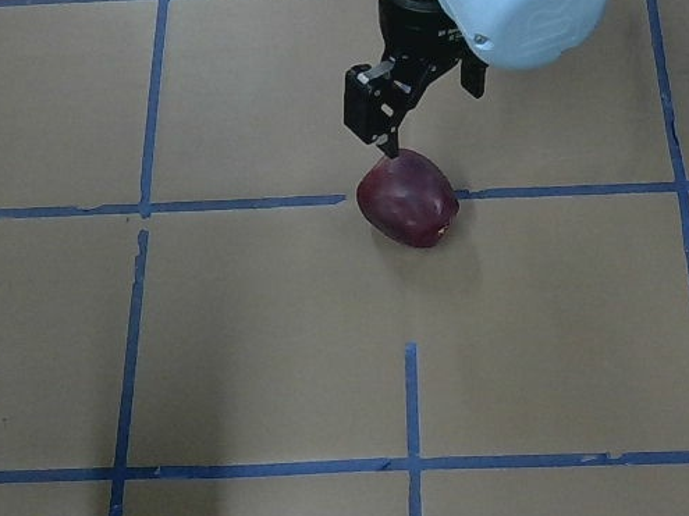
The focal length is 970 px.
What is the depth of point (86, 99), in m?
0.948
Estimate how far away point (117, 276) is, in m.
0.867
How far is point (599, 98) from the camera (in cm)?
91.4
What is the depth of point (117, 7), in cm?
99.2
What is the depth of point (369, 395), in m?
0.810
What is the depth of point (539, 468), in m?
0.776
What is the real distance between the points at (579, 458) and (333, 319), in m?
0.234
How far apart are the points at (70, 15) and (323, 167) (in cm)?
31.9
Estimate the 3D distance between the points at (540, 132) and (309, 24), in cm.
25.6
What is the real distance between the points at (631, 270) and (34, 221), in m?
0.542
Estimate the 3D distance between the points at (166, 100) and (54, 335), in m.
0.247
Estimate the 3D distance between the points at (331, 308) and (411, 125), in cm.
19.3
